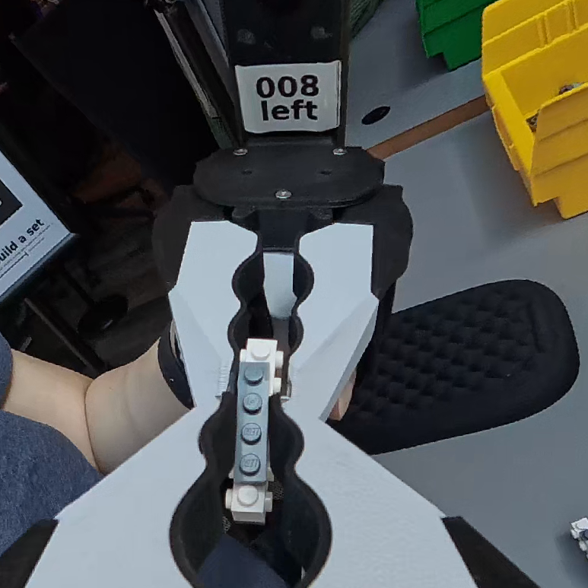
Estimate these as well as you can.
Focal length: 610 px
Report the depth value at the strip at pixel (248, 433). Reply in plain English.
The strip at pixel (248, 433) sits about 13.9 cm away.
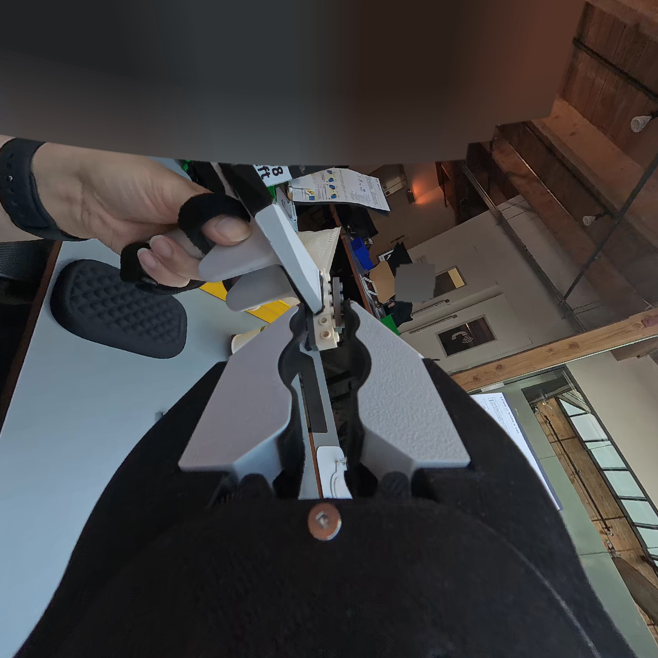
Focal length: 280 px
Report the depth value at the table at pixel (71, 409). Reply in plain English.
The table at pixel (71, 409) sits about 32.6 cm away.
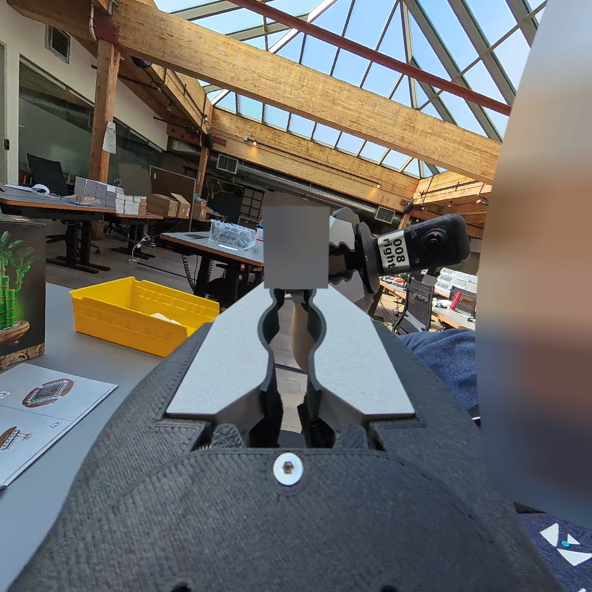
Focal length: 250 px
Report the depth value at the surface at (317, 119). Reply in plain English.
The surface at (317, 119) sits about 403.6 cm away.
